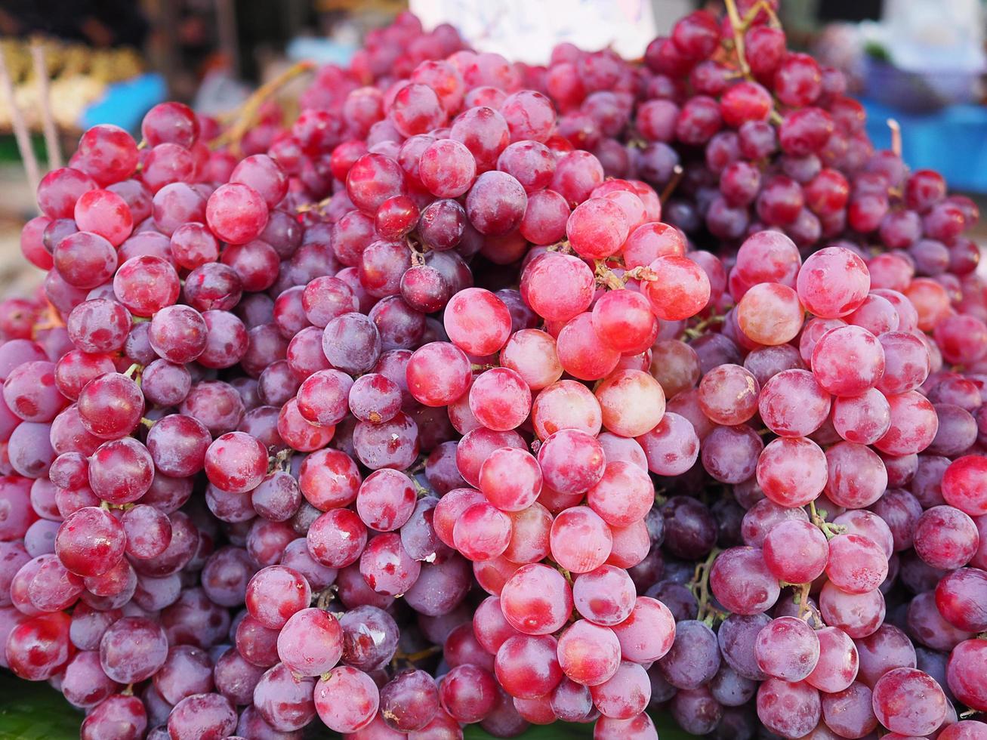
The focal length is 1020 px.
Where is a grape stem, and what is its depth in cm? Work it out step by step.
Location: (257, 103)
Edge pixels: (217, 148), (306, 60)
Size in pixels = √((306 − 217)² + (148 − 60)²) = 125 px
Actual size ≈ 5.0 cm
Distance from the camera = focal length × actual size ÷ size in pixels = 1020 × 5.0 ÷ 125 = 40.8 cm
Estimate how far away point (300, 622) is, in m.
0.266
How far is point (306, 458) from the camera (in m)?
0.283
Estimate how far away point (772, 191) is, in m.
0.337
